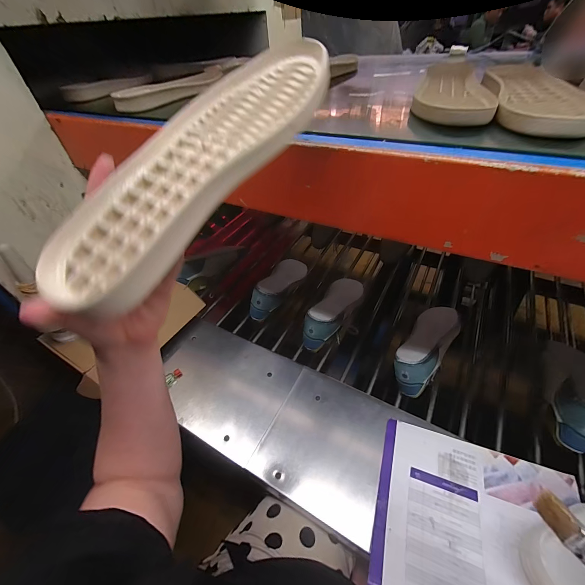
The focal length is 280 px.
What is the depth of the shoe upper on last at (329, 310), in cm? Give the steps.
Edges: (359, 282), (303, 346)
Actual size ≈ 23.4 cm
Size in the image = sqrt((359 - 303)^2 + (346 - 282)^2) = 85 px
Distance from the camera = focal length * actual size / size in the image = 280 * 23.4 / 85 = 77.1 cm
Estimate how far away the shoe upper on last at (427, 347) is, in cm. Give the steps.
Edges: (452, 308), (400, 393)
Actual size ≈ 23.5 cm
Size in the image = sqrt((452 - 400)^2 + (393 - 308)^2) = 100 px
Distance from the camera = focal length * actual size / size in the image = 280 * 23.5 / 100 = 65.8 cm
